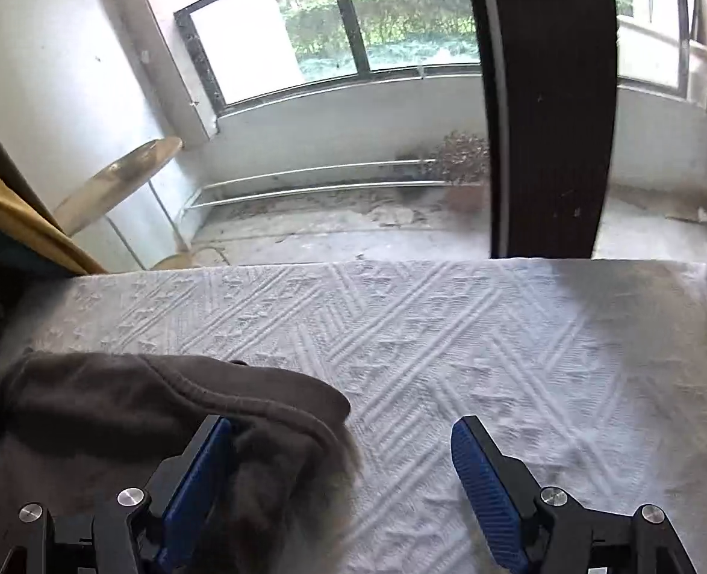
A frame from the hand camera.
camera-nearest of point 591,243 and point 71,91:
Point 591,243.
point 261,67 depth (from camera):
148 cm.
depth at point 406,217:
143 cm.
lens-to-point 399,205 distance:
150 cm.
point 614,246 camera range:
113 cm.
